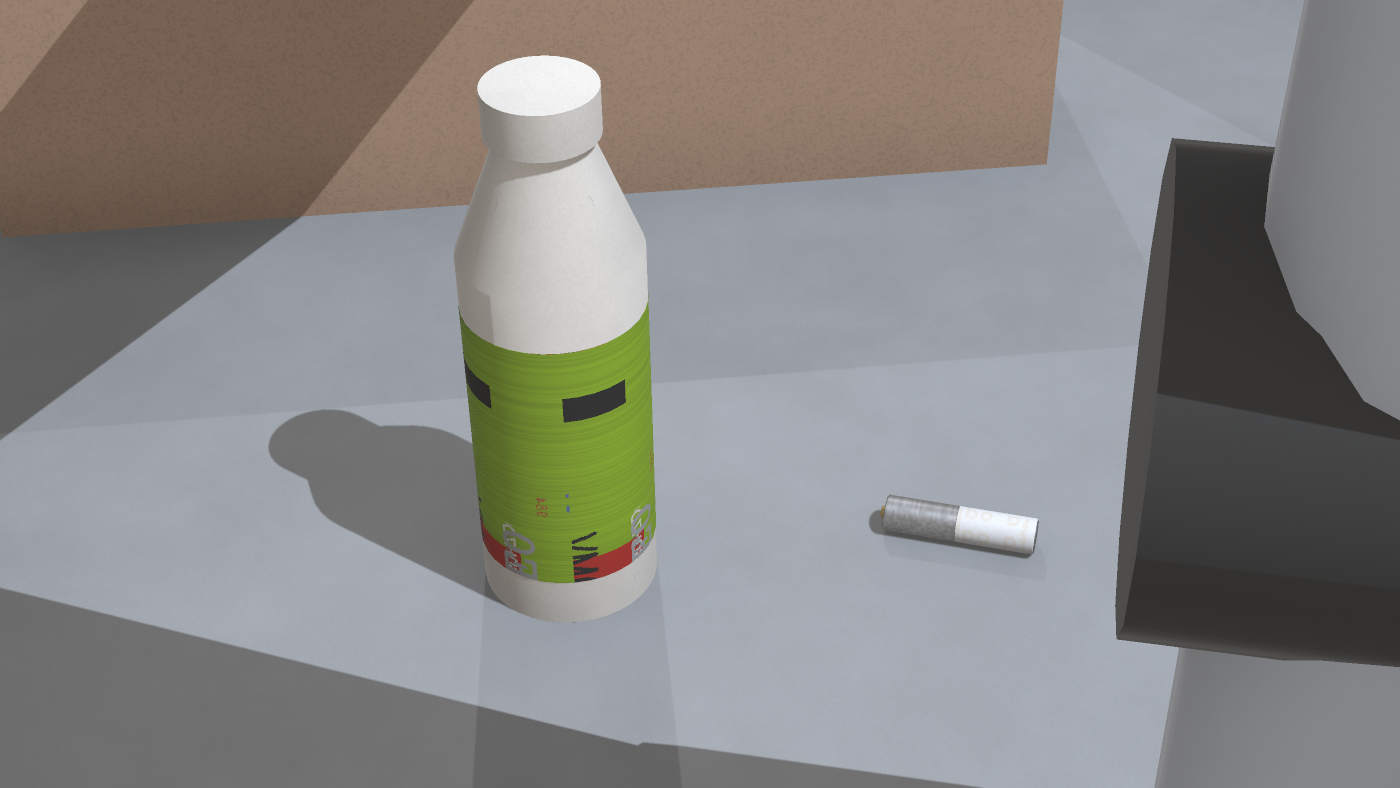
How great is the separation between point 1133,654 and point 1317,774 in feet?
0.717

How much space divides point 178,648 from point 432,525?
82 mm

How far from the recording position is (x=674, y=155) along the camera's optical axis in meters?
0.751

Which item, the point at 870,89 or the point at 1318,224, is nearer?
the point at 1318,224

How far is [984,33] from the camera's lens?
2.409 ft

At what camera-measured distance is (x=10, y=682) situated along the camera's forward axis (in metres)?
0.564

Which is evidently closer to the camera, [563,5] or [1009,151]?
[563,5]

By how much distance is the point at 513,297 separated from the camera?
514mm

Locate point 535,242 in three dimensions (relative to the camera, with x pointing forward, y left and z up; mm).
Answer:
(509, 40, 37)

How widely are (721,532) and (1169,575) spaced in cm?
30.2

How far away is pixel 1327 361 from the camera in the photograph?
30.1 centimetres

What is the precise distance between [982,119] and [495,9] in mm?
182

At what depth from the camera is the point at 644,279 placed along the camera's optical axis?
1.748ft

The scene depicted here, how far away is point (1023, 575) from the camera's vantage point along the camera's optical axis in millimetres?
592

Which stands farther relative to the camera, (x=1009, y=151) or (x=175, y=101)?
(x=1009, y=151)

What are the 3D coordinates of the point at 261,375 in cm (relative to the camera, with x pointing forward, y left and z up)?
(67.3, 14.2, 0.6)

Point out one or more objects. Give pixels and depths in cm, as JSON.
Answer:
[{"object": "battery", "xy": [960, 524], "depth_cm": 59.7}]

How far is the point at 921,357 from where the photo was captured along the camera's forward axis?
676mm
